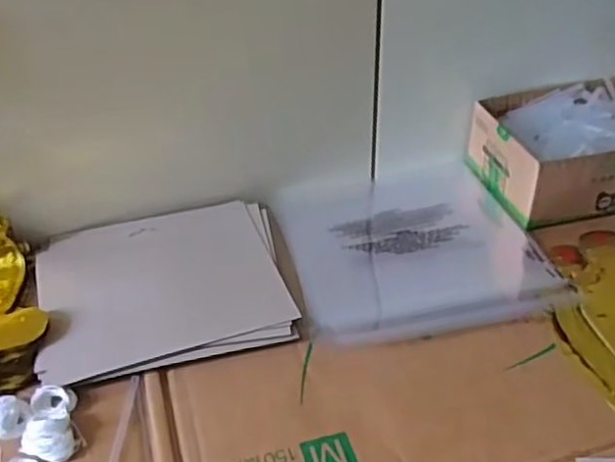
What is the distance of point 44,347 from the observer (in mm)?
510

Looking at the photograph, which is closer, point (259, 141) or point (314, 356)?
point (314, 356)

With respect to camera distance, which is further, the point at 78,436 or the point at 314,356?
the point at 314,356

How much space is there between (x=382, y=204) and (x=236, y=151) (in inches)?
6.41

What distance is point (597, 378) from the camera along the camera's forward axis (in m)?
0.484

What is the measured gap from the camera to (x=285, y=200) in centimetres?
70.7

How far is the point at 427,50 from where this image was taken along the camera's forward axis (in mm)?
660

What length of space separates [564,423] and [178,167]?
1.398ft

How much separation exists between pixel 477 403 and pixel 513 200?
226 mm

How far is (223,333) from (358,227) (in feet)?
0.574

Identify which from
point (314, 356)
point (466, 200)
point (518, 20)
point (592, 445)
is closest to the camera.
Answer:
point (592, 445)

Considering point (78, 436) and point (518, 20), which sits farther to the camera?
point (518, 20)

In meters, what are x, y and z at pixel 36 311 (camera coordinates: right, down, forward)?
(-0.216, 0.064, 0.533)

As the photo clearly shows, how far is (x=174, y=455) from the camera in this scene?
448 mm

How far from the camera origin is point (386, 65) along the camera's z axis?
0.664m

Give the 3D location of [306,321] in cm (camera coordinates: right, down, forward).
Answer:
(-0.1, 7.2, 53.0)

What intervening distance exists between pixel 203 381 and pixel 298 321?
3.43 inches

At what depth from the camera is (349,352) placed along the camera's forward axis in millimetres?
510

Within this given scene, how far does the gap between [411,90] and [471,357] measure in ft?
0.957

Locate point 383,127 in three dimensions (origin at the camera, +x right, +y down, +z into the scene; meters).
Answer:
(0.076, -0.104, 0.686)

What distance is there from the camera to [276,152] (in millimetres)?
695

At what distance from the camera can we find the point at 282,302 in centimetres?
54.0

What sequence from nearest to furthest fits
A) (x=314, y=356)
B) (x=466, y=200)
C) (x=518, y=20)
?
(x=314, y=356), (x=518, y=20), (x=466, y=200)
